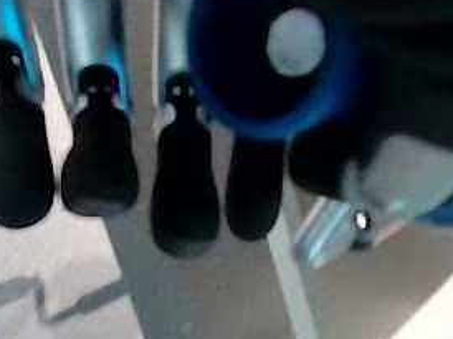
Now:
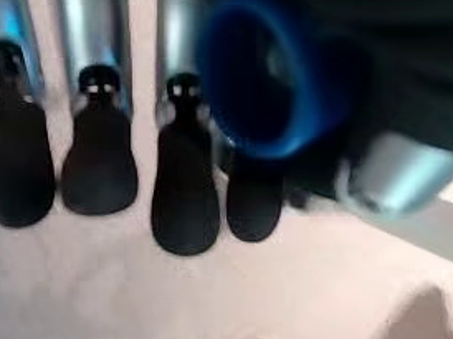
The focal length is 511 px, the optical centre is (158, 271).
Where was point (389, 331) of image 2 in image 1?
out of view
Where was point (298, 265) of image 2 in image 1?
out of view
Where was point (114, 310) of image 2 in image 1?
out of view
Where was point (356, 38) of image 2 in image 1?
on the gripper
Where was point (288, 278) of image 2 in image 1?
out of view
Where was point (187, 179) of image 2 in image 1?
on the gripper
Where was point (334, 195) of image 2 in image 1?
on the gripper
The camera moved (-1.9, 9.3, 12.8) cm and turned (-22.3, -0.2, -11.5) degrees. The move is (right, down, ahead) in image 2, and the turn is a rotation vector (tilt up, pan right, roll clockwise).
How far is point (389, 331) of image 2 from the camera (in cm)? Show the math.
Same point in image 1: out of view, so can't triangulate
Depth by eye ≈ 113.4 cm
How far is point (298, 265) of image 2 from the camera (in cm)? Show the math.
Same point in image 1: out of view, so can't triangulate
Depth by eye ≈ 86.9 cm
